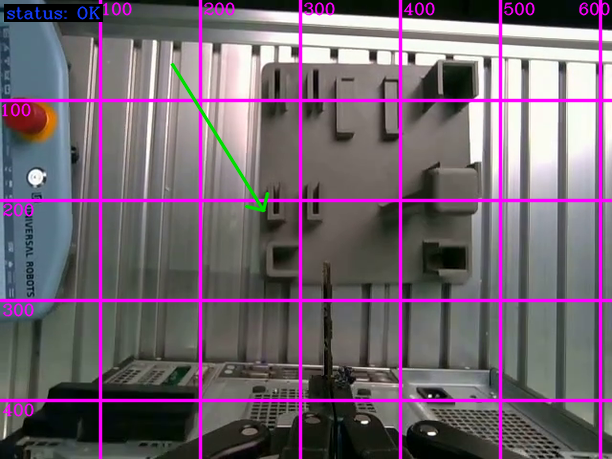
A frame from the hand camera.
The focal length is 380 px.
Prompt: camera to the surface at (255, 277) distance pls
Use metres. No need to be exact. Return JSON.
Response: {"estimate_m": 0.37}

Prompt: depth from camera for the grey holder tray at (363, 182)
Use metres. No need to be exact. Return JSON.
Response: {"estimate_m": 0.37}

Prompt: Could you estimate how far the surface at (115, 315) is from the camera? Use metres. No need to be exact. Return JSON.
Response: {"estimate_m": 0.36}

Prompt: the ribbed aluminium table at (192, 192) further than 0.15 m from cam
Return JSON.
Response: {"estimate": true}

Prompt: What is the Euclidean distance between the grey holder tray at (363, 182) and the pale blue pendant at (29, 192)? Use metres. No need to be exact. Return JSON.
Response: {"estimate_m": 0.30}

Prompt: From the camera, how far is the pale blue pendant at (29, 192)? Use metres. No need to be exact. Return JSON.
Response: {"estimate_m": 0.32}

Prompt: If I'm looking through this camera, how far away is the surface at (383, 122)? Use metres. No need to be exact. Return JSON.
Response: {"estimate_m": 0.37}

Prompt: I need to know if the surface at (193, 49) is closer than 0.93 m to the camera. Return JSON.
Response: {"estimate": true}

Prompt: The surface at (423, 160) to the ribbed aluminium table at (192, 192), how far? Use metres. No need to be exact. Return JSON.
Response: {"estimate_m": 0.23}

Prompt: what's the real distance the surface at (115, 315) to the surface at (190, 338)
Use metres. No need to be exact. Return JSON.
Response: {"estimate_m": 0.08}

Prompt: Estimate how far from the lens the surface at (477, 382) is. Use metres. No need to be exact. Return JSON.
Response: {"estimate_m": 0.36}

